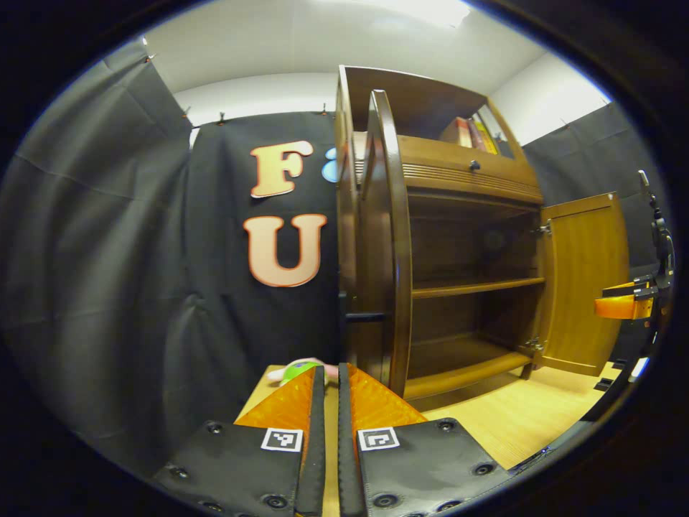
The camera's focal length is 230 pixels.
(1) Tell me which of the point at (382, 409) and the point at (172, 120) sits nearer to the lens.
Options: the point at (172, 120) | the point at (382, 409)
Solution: the point at (382, 409)
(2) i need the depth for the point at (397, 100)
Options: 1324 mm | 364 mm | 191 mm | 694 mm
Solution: 694 mm
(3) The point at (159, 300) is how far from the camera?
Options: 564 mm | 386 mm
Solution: 564 mm
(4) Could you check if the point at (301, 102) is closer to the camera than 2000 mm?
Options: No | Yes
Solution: Yes
